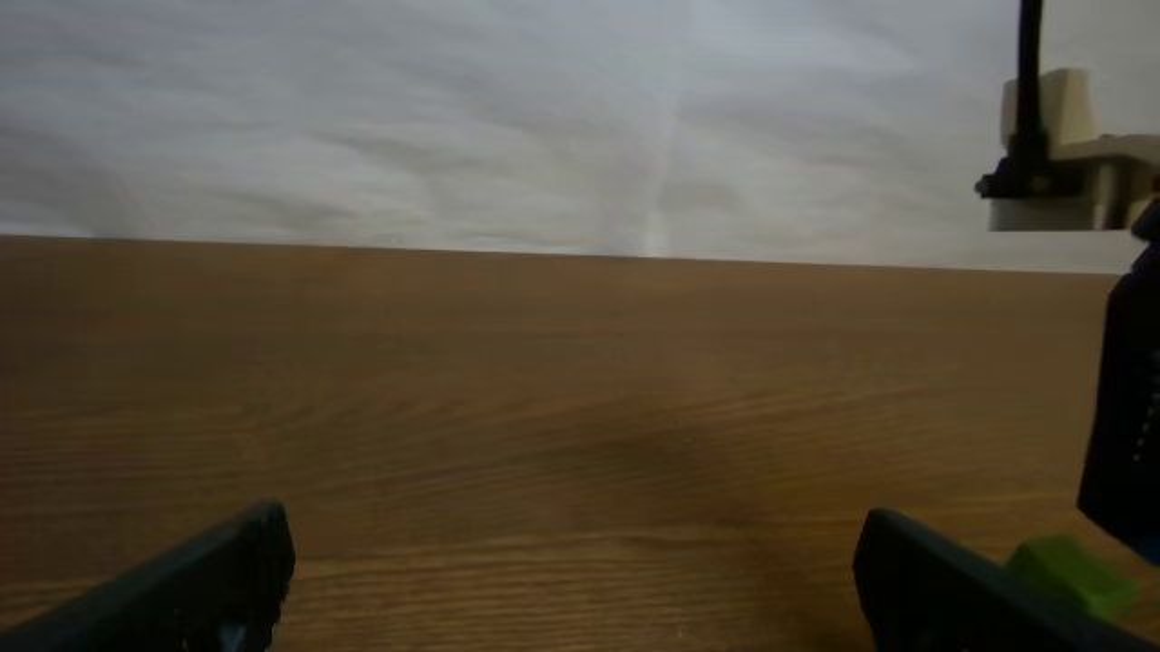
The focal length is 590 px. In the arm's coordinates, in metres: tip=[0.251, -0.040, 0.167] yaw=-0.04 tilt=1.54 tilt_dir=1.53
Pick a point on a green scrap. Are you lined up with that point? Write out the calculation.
Green scrap: at (1070, 571)
Going straight down, the gripper lands: below the picture
Gap right in the picture: about 0.199 m
Gap up in the picture: about 0.087 m
Picture right, in the arm's axes = (cos(yaw), sin(yaw)) = (cos(-0.04), sin(-0.04)) = (0.999, -0.040)
Picture up, in the arm's axes = (-sin(yaw), cos(yaw)) = (0.040, 0.999)
Move = gap right * picture right + gap up * picture up = 0.199 * (0.999, -0.040) + 0.087 * (0.040, 0.999) = (0.202, 0.079) m
Goal = tip + move = (0.251, -0.040) + (0.202, 0.079) = (0.453, 0.039) m
Length of the move = sqrt(0.202^2 + 0.079^2) = 0.217 m
Lined up (within 0.02 m)? 0.217 >= 0.02, so no
